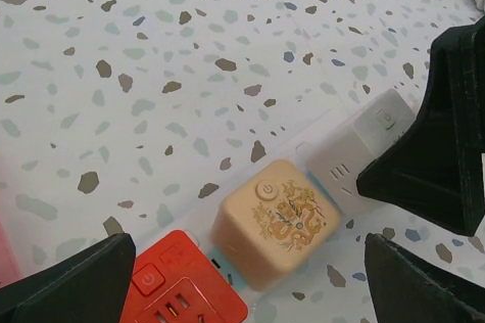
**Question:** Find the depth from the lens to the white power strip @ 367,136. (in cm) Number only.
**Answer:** 24.8

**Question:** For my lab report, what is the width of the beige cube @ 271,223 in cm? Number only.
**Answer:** 7.3

